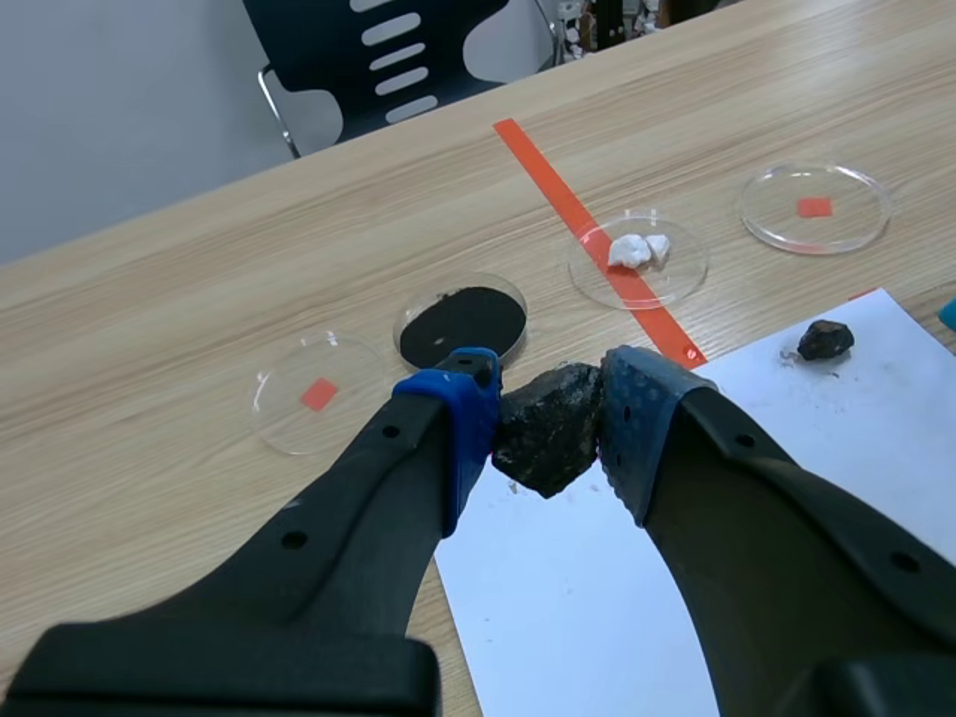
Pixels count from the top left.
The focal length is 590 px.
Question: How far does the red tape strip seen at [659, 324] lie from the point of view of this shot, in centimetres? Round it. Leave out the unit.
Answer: 36

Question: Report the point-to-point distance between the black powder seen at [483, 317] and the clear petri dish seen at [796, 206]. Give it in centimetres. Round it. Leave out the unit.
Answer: 23

